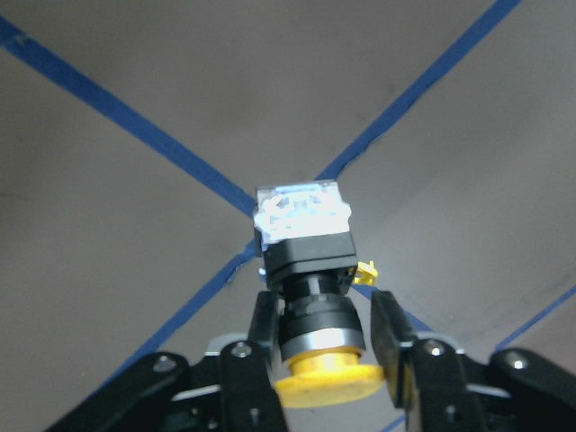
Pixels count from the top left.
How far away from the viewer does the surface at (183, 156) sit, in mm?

Roughly 199 mm.

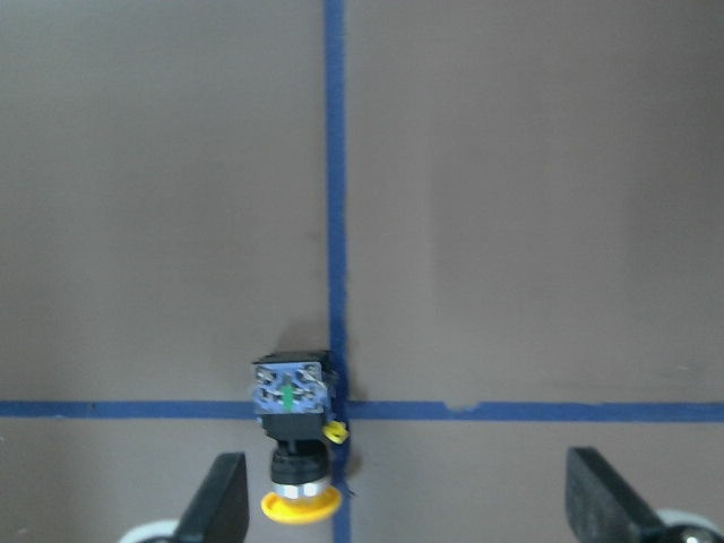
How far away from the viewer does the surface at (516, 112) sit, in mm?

Roughly 247 mm.

